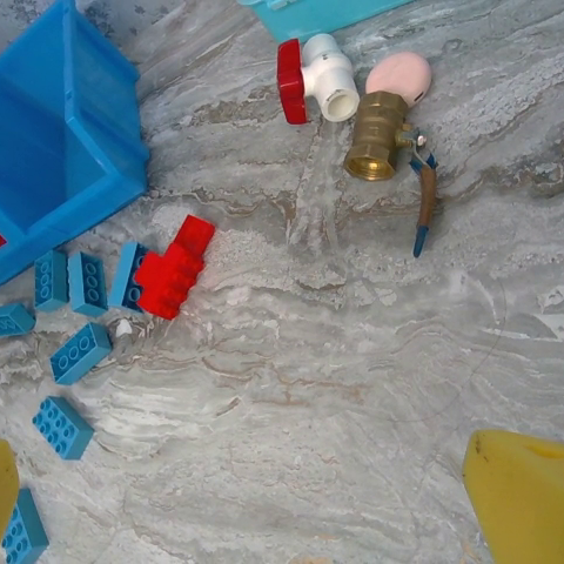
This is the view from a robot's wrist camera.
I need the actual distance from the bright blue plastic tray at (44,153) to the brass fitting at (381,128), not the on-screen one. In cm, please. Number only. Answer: 42.8
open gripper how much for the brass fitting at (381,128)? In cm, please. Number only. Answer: 4.4
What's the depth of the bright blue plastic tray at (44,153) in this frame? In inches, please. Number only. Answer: 22.7
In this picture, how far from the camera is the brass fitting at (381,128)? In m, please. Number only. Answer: 0.330
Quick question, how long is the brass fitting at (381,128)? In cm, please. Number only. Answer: 6.2
